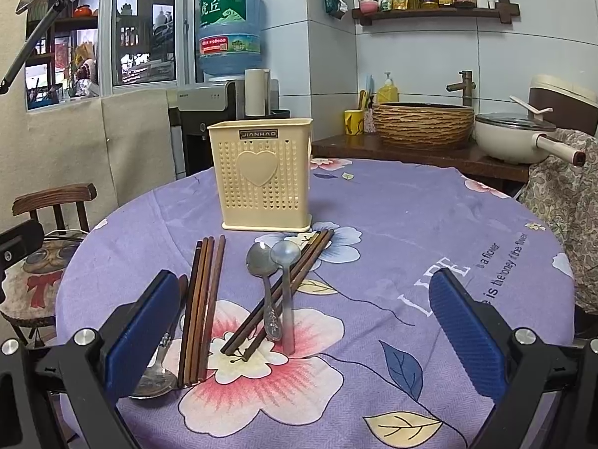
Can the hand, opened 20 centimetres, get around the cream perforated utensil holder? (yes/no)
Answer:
yes
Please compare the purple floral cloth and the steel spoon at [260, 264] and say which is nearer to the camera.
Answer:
the purple floral cloth
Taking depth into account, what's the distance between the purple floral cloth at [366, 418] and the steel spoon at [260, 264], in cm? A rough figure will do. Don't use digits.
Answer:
twenty-two centimetres
